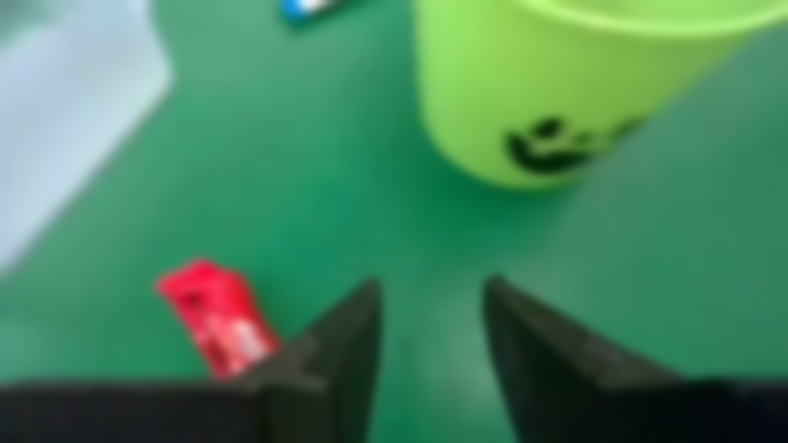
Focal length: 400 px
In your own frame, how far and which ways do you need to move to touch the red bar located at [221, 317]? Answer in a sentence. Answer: The move is 3.3 inches left, 1.5 inches down and 1.9 inches forward.
